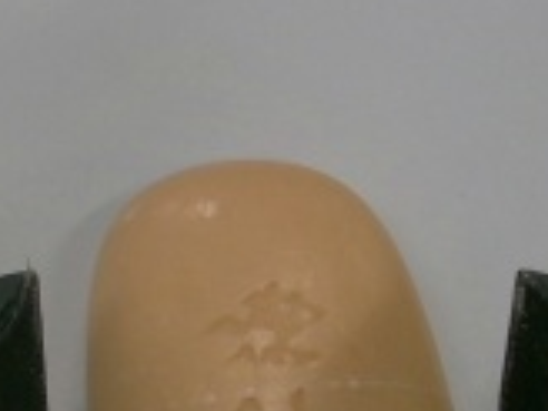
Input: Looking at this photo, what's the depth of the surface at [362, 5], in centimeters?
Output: 18.3 centimeters
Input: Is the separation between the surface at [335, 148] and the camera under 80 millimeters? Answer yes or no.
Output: no
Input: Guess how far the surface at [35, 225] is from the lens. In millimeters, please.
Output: 142 millimeters
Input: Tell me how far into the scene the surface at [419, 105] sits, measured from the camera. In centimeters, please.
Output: 16.9 centimeters
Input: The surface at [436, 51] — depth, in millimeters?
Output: 178 millimeters
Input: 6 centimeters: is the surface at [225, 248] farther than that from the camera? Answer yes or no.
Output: yes
